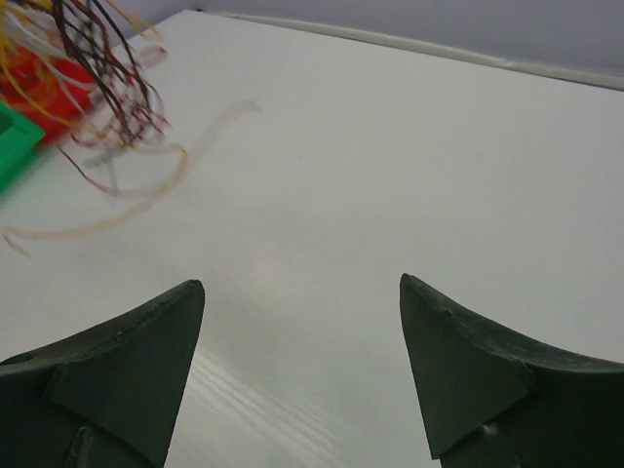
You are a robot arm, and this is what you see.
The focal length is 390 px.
Q: Quick one: how much further out is the spot at (64, 207) than the spot at (17, 432)?
Options: 351 millimetres | 630 millimetres | 196 millimetres
A: 351 millimetres
Q: Where along the depth axis is the spot at (189, 452), counting from the camera?
Options: 151 millimetres | 94 millimetres | 242 millimetres | 58 millimetres
A: 242 millimetres
Q: Which is the more faraway one, the spot at (522, 63) or the spot at (598, 114)?
Options: the spot at (522, 63) | the spot at (598, 114)
A: the spot at (522, 63)
Q: How far off is the spot at (41, 308) from whoever took this picture?
Options: 690 millimetres | 325 millimetres
A: 325 millimetres
Q: The spot at (578, 202) is how far from the camera?
Options: 601 millimetres | 350 millimetres
A: 350 millimetres
Q: How far is the spot at (598, 114) from the spot at (578, 202)?
Options: 285 millimetres | 513 millimetres | 158 millimetres | 926 millimetres
A: 158 millimetres
